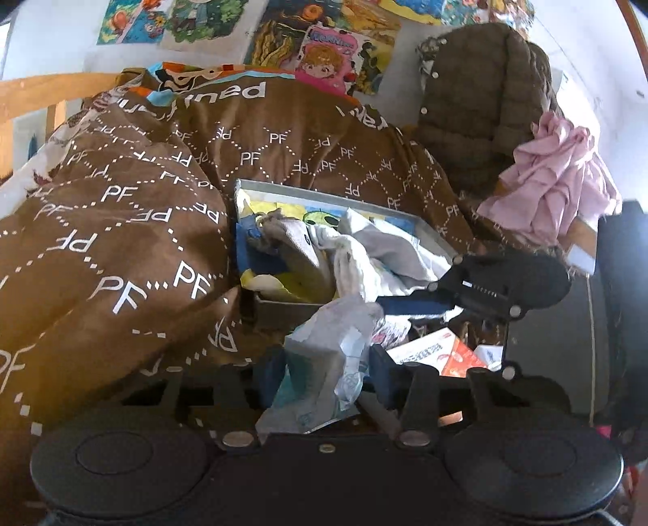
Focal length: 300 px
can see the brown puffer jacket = yes
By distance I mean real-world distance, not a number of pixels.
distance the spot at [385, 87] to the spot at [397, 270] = 42.4 inches
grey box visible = yes
